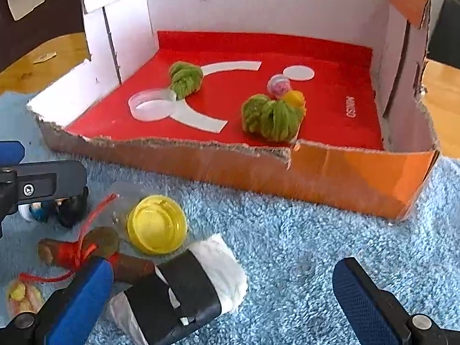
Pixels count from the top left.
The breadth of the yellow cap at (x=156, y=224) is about 32 millimeters.
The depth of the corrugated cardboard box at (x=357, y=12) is 237 millimeters.
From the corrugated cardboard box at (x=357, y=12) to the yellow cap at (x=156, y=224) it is 275 millimeters.
